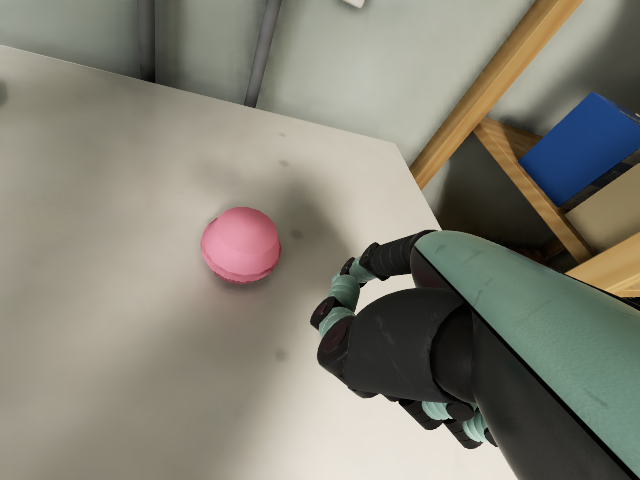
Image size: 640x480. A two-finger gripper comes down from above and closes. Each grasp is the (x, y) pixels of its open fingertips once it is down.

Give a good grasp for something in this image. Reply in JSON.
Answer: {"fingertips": [[187, 233], [290, 265]]}

